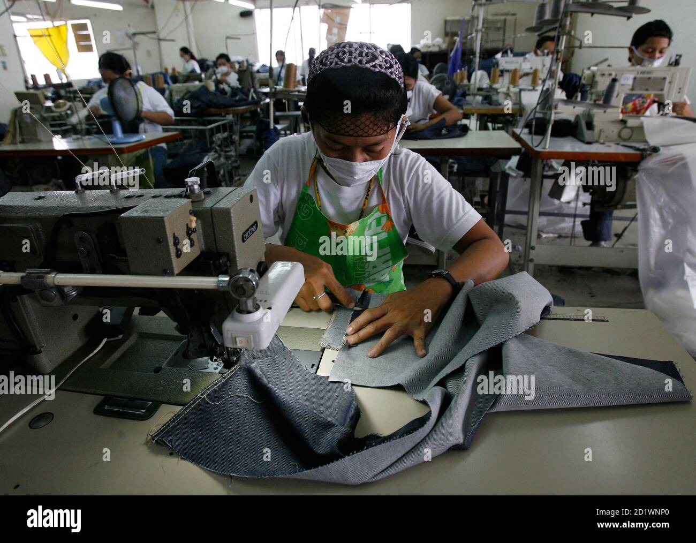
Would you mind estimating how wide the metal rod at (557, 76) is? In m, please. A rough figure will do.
The metal rod at (557, 76) measures 0.02 m across.

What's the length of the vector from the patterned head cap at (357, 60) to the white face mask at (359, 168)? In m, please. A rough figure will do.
The vector from the patterned head cap at (357, 60) to the white face mask at (359, 168) has a length of 0.19 m.

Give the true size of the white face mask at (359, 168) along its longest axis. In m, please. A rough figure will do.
The estimated length of the white face mask at (359, 168) is 0.18 m.

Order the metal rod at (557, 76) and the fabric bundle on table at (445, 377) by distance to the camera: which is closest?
Of the two, the metal rod at (557, 76) and the fabric bundle on table at (445, 377), the one nearest the camera is the fabric bundle on table.

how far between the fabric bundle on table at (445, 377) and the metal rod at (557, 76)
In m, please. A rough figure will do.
Going straight from the fabric bundle on table at (445, 377) to the metal rod at (557, 76) covers 1.45 m.

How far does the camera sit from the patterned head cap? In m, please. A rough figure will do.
Seen from the camera, the patterned head cap lies at a depth of 0.96 m.

